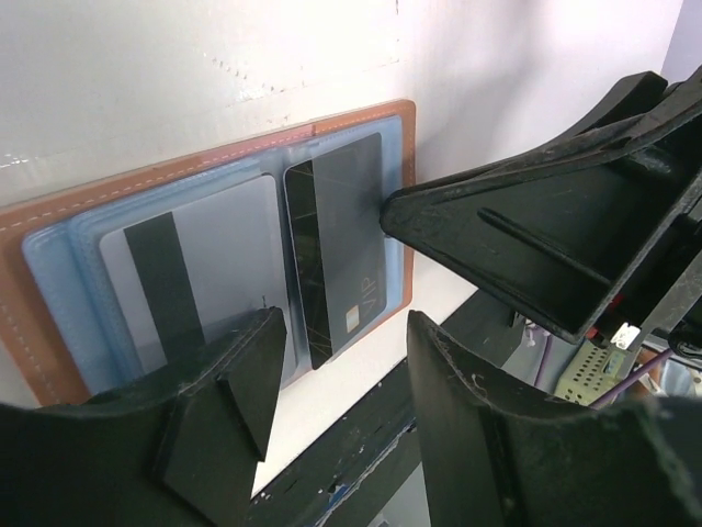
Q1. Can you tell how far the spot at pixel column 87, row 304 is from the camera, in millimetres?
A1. roughly 104 mm

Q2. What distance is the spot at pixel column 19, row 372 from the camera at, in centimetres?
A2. roughly 10 cm

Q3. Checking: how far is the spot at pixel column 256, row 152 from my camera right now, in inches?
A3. roughly 5 in

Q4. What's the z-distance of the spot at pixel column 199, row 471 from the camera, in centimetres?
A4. roughly 7 cm

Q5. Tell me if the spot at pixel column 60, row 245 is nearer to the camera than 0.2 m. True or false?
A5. true

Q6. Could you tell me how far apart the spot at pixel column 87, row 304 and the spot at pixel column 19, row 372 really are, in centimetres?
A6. roughly 2 cm

